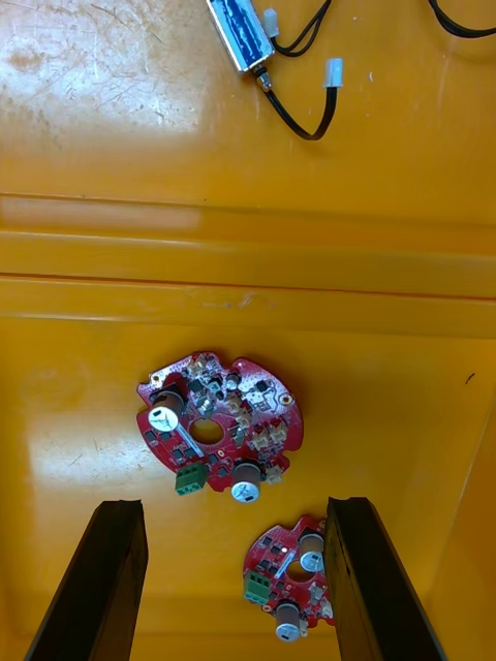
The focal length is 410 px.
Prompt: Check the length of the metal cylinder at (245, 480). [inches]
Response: 0.8 inches.

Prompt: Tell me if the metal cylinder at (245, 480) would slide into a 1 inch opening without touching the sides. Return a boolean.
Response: True

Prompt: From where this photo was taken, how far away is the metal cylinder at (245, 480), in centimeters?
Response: 22.0 centimeters.

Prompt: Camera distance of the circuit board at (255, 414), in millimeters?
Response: 216 millimeters.

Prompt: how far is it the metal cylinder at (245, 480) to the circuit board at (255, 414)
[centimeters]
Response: 3.8 centimeters.

